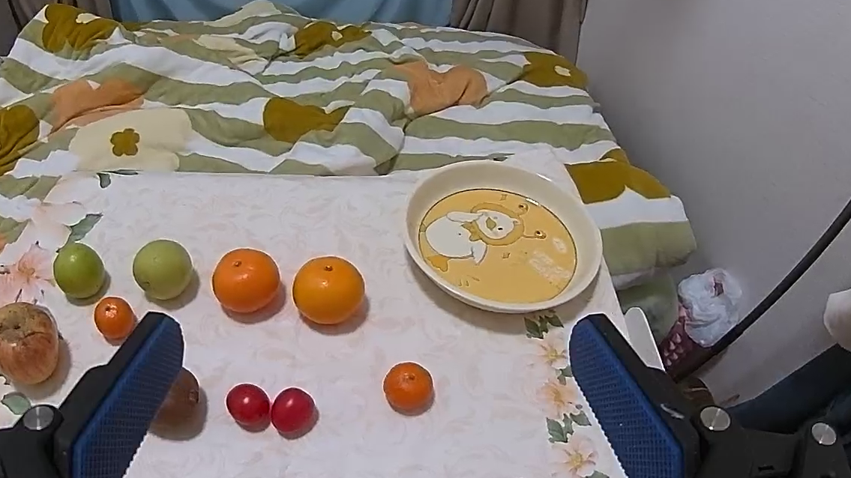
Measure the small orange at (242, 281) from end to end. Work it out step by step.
Actual size: about 5.8 cm
Endpoints: (211, 281), (280, 281)
Size in the image = 280 - 211 = 69 px
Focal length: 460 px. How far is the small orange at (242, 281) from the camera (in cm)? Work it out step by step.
Distance = focal length * actual size / size in the image = 460 * 5.8 / 69 = 38.7 cm
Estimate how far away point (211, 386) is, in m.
0.324
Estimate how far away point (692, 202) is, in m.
0.838
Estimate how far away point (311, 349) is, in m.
0.359
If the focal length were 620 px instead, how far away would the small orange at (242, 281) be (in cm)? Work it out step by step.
Distance = focal length * actual size / size in the image = 620 * 5.8 / 69 = 52.1 cm
